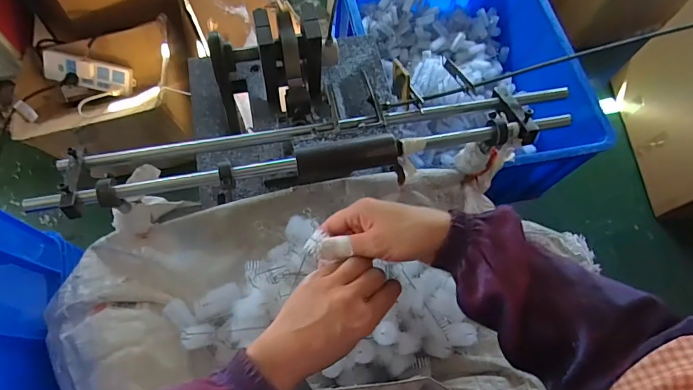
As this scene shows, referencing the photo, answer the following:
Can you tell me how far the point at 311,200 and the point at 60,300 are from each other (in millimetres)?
372

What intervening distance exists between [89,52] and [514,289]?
49.51 inches

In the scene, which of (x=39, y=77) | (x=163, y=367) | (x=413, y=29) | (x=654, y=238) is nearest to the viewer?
(x=163, y=367)

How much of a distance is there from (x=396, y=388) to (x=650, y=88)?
125.5 centimetres

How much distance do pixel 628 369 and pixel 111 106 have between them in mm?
1193

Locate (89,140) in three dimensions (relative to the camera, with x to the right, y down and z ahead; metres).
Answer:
(-0.657, -0.139, 1.038)

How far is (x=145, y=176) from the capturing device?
518 millimetres

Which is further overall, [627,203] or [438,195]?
[627,203]

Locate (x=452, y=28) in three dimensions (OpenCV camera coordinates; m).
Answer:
(0.245, -0.387, 1.002)

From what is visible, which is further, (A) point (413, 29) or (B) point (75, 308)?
(A) point (413, 29)

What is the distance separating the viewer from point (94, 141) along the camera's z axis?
3.423 feet

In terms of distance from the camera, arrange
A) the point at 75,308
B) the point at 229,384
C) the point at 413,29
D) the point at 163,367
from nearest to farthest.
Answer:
the point at 229,384 → the point at 163,367 → the point at 75,308 → the point at 413,29

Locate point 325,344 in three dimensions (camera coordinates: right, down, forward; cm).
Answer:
(-1.7, 11.8, 32.7)

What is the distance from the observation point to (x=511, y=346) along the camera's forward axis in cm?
36.1

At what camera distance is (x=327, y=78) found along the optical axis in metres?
0.669

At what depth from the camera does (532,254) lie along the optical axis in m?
0.338

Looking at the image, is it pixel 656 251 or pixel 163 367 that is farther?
pixel 656 251

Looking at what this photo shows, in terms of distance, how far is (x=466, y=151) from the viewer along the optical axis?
1.899ft

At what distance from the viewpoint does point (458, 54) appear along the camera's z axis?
38.50 inches

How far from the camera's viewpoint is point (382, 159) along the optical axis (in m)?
0.504

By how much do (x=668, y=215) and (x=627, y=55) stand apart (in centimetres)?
48.6

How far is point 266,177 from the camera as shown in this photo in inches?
23.21

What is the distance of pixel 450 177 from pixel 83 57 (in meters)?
1.080
